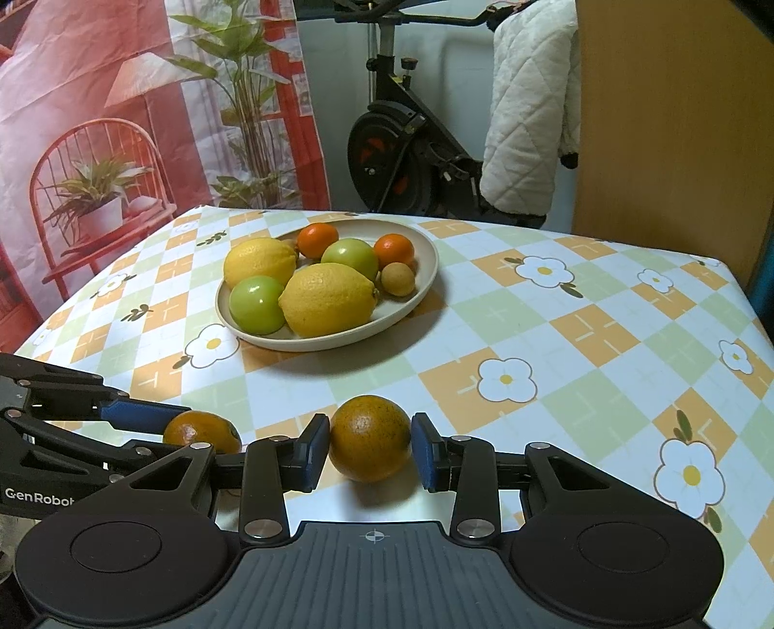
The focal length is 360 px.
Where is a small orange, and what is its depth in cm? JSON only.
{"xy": [315, 236], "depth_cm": 34.4}
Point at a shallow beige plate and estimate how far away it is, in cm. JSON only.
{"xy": [369, 230], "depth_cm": 36.7}
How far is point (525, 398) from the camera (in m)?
0.204
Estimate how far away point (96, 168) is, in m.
0.682
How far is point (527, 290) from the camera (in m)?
0.285
